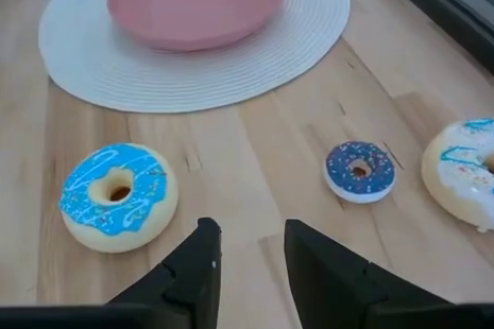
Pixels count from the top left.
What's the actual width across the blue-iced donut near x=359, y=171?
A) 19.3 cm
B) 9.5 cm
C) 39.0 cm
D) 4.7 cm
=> D) 4.7 cm
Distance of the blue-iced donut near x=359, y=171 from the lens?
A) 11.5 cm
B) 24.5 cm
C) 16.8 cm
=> B) 24.5 cm
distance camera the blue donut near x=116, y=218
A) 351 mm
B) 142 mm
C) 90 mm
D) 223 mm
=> D) 223 mm
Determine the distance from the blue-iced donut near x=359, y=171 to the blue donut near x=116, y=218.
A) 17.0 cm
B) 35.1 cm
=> A) 17.0 cm
